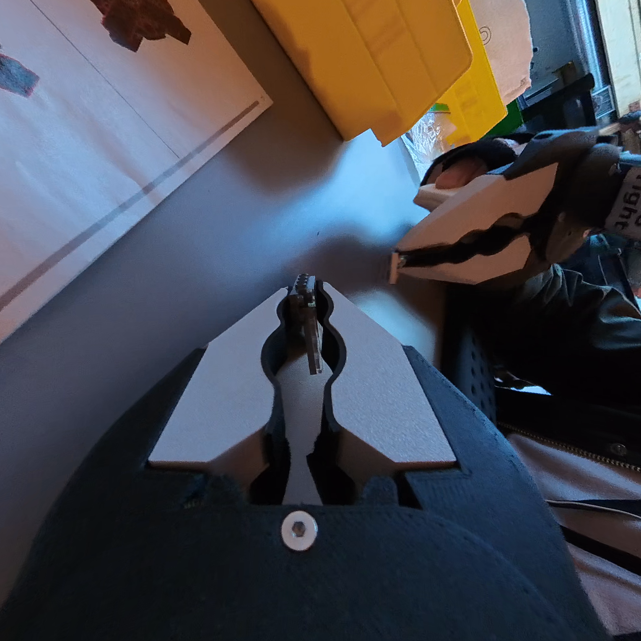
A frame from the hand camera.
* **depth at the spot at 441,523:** 53 millimetres
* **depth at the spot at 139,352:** 102 millimetres
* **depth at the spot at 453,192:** 182 millimetres
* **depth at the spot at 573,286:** 398 millimetres
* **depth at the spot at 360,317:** 110 millimetres
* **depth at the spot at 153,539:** 49 millimetres
